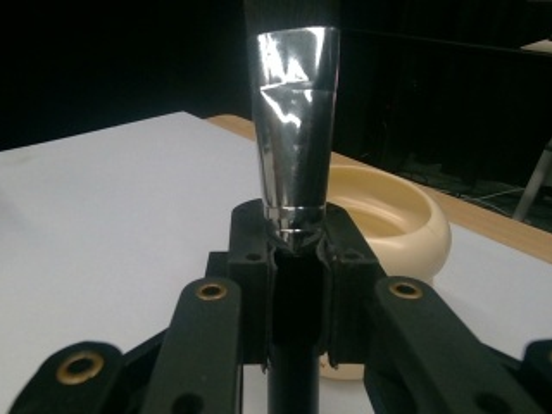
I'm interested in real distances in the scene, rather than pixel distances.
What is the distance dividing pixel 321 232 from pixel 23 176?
43.6cm

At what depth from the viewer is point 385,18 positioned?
5.389 ft

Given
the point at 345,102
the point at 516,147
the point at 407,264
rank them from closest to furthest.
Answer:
the point at 407,264 → the point at 345,102 → the point at 516,147

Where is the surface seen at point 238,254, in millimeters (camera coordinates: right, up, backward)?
(-8, -10, -78)

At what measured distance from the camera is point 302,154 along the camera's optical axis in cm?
7.7

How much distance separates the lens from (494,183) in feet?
6.476

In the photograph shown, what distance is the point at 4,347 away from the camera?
0.725 feet

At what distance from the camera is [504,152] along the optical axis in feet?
6.072

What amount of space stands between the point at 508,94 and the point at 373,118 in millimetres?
675

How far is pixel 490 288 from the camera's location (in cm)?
30.3

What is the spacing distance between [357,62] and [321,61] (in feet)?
4.978

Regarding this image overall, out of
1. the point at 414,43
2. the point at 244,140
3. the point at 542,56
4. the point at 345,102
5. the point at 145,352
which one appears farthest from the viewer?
the point at 345,102

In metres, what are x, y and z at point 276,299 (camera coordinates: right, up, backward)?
(0.000, -0.020, -0.082)

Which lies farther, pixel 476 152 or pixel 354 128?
pixel 476 152

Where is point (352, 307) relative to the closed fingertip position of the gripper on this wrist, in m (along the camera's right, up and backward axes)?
(0.013, -0.014, 0.035)

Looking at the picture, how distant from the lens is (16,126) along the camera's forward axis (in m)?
0.916

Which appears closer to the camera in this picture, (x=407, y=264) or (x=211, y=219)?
(x=407, y=264)

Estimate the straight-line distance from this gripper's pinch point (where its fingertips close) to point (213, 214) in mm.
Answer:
262

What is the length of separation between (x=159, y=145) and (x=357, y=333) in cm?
47.2

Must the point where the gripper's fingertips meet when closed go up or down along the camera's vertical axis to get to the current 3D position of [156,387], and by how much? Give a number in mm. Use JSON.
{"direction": "down", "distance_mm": 17}

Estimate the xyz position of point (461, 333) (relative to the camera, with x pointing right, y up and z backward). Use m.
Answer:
(0.029, -0.020, -0.060)

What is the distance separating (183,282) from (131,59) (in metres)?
1.058

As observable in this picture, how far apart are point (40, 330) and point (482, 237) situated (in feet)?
1.229

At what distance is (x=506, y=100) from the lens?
1.742 meters

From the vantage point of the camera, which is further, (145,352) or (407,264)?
(407,264)

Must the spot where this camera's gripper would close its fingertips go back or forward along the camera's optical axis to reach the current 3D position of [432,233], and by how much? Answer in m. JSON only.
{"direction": "forward", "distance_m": 0.074}

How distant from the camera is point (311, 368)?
88 millimetres
